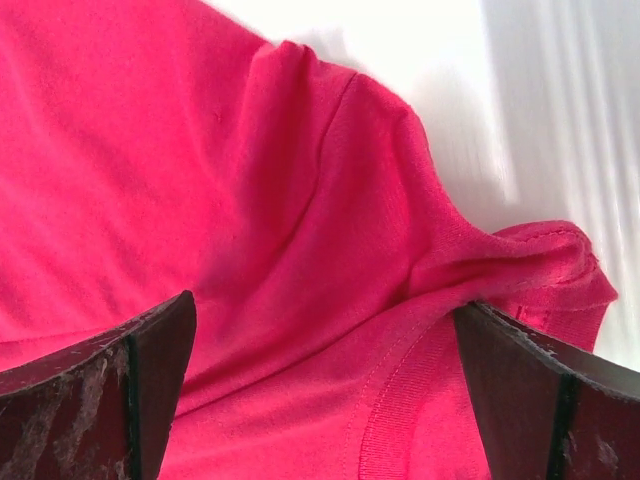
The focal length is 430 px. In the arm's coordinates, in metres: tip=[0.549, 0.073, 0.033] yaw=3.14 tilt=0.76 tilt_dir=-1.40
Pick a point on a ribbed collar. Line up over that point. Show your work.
Ribbed collar: pixel (411, 400)
Where the gripper would land: (324, 301)
Gap right in the image ≈ 0.030 m
Gap up in the image ≈ -0.034 m
Image right, in the arm's axes = (cos(yaw), sin(yaw)) = (cos(3.14), sin(3.14)) = (-1.000, 0.002)
Image up, in the arm's axes = (-sin(yaw), cos(yaw)) = (-0.002, -1.000)
Move = gap right × image right + gap up × image up = 0.030 × (-1.000, 0.002) + (-0.034) × (-0.002, -1.000) = (-0.030, 0.034) m
Goal = tip + move = (0.549, 0.073) + (-0.030, 0.034) = (0.519, 0.107) m
Distance to move = √((-0.030)² + 0.034²) = 0.045 m
Lined up already (within 0.02 m)? 0.045 ≥ 0.02, so no
